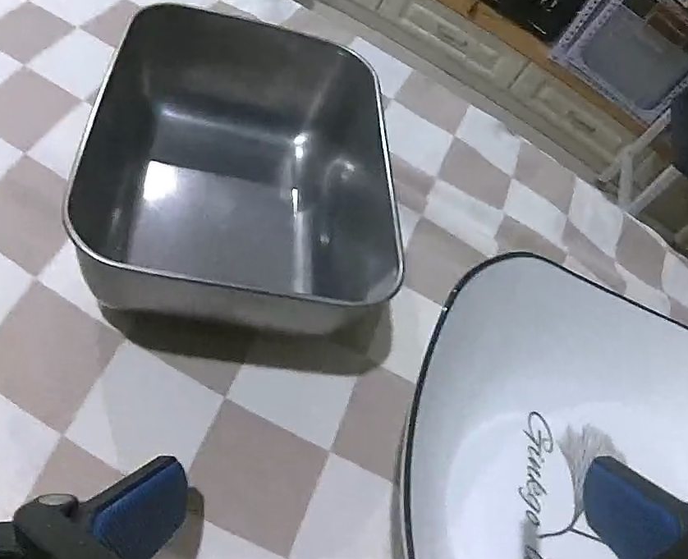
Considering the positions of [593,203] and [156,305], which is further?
[593,203]

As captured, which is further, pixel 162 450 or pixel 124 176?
pixel 124 176

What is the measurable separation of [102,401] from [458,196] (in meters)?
0.216

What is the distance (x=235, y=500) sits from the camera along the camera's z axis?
201mm

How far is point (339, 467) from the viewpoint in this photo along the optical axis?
0.223 meters

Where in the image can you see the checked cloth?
[3, 345]

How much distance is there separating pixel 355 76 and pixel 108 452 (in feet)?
0.644

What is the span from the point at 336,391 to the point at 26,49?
23.9 cm

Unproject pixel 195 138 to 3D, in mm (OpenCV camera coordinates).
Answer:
(-71, -68, 283)

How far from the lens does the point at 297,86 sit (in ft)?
0.935

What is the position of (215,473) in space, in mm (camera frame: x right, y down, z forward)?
(-46, 67, 204)

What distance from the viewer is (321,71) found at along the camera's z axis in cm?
28.2

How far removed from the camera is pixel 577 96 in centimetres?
176.3

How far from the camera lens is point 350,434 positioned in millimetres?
232

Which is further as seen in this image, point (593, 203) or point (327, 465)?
point (593, 203)

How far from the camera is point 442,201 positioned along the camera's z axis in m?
0.325

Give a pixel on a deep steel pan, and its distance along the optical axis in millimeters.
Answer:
[233,164], 287 millimeters

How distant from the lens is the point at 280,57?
27.5 cm

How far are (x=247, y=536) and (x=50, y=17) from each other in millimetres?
291
